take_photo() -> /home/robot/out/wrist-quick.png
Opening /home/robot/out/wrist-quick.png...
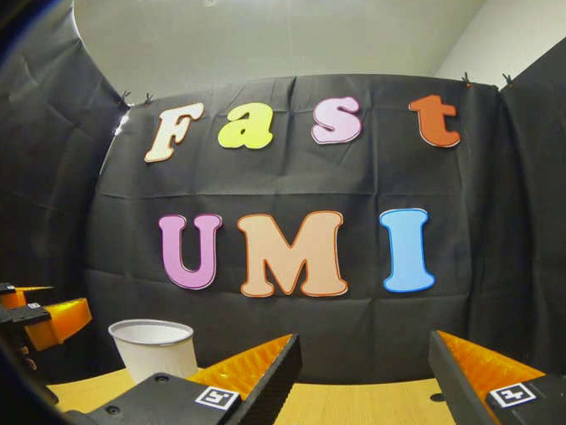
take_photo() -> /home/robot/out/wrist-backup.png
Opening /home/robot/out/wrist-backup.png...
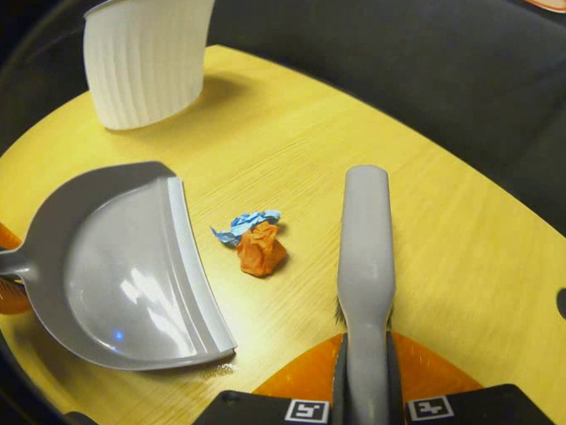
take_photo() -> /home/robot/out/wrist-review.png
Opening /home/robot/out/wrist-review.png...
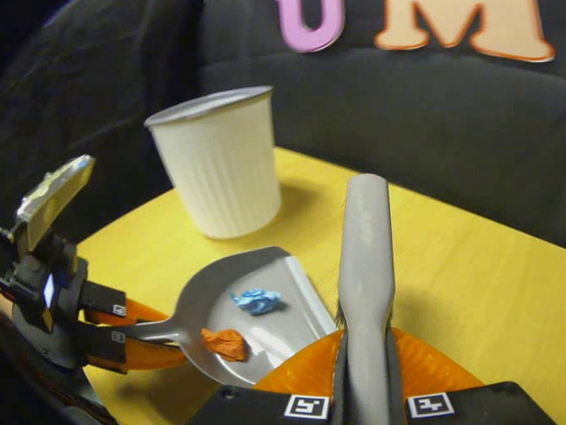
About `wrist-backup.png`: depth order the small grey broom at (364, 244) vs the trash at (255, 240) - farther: the trash
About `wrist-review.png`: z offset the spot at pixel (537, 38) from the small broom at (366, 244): 3 cm
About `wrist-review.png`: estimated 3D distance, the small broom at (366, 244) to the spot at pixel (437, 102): 40 cm
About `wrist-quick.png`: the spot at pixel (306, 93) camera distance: 106 cm
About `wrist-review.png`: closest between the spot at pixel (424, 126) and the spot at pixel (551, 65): the spot at pixel (551, 65)
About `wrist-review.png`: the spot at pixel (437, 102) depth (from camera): 38 cm
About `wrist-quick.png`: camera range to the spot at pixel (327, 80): 106 cm
